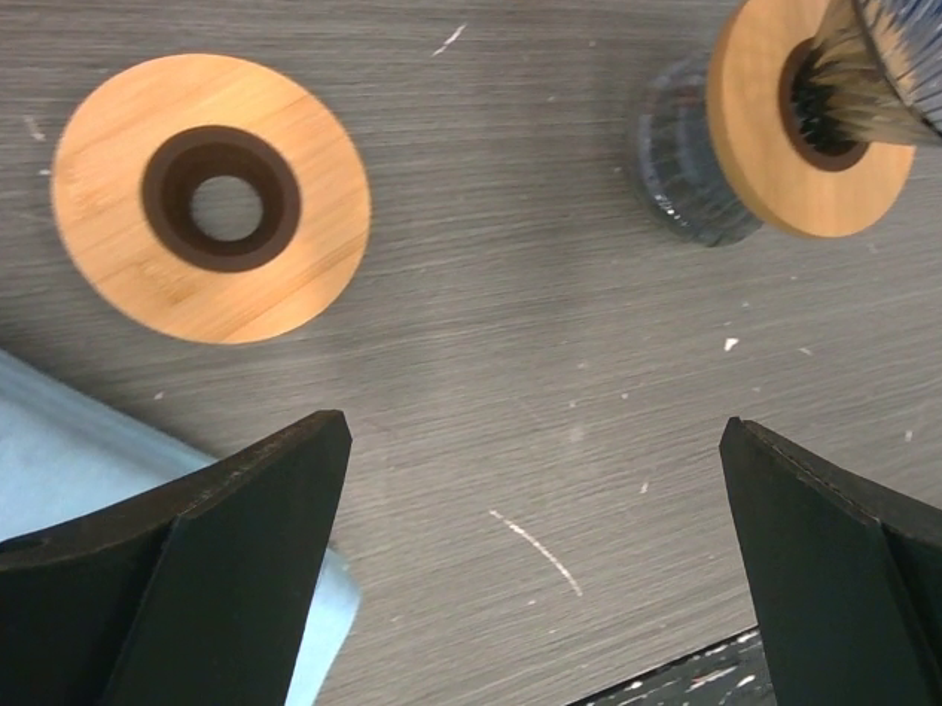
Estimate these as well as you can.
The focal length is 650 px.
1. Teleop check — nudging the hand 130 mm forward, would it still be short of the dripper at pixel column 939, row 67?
Yes.
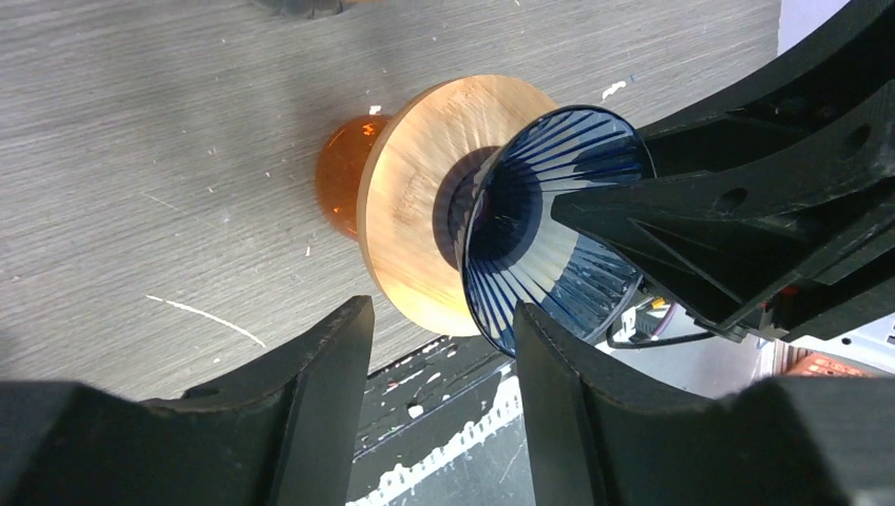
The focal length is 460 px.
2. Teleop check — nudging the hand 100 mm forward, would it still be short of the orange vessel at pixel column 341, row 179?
Yes.
